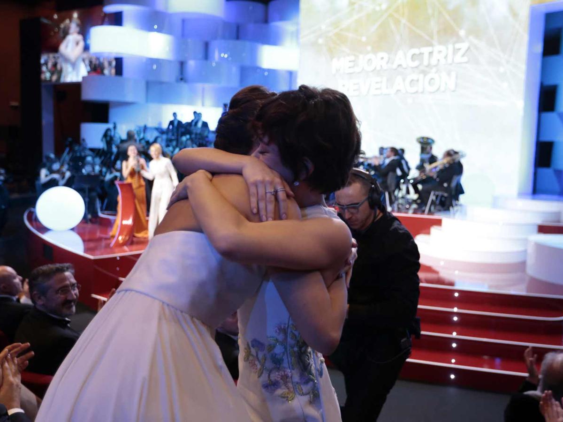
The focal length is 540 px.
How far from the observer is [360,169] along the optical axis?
2.21 m

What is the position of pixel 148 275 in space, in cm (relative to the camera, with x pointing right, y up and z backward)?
(-24, -12, -99)

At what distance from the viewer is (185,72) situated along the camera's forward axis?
15314mm

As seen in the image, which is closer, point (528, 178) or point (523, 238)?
point (523, 238)

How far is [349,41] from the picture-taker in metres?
12.2

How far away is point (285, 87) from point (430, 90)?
19.0 feet

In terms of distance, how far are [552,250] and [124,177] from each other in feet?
18.8

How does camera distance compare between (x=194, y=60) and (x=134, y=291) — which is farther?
(x=194, y=60)

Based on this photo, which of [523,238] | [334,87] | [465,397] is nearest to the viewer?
[465,397]

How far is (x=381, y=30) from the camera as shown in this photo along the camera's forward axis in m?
11.7

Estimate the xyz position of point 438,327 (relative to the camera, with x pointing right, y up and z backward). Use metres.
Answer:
(1.31, -0.97, -4.51)

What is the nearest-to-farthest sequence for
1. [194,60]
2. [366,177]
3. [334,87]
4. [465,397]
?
1. [366,177]
2. [465,397]
3. [334,87]
4. [194,60]

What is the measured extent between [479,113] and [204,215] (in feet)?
34.2

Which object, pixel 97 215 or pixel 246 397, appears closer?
pixel 246 397

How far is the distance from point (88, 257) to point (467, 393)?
420 cm

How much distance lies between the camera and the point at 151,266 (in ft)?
3.26

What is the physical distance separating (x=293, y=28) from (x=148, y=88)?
4466 mm

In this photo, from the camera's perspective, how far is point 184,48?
1510 centimetres

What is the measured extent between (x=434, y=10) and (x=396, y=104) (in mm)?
1985

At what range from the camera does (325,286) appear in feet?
3.29

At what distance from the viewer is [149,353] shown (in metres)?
0.90

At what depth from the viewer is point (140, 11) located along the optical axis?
14684 mm

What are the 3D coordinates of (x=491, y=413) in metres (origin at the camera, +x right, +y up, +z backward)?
(1.38, -1.32, -3.54)
